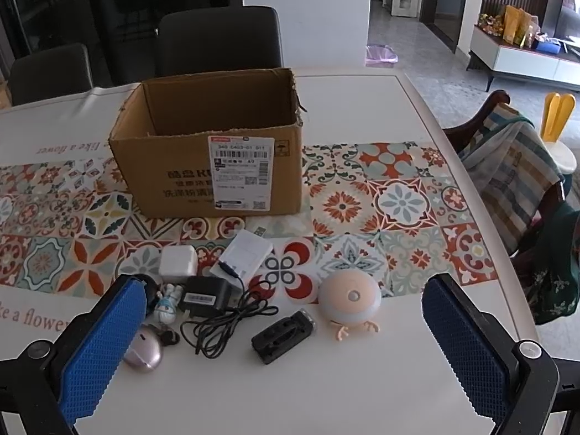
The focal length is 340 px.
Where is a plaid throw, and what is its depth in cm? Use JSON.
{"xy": [507, 161], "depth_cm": 52.1}
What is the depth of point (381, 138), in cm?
59.3
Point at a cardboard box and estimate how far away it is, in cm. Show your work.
Location: (175, 126)
Endpoints: (203, 73), (208, 216)
Apparent size = √((208 - 203)² + (216 - 73)²) = 143 px
Physical size ≈ 20.5 cm
Depth = focal length · physical size / apparent size = 340 · 20.5 / 143 = 48.7 cm
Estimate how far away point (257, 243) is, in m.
0.423
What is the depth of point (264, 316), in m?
0.368
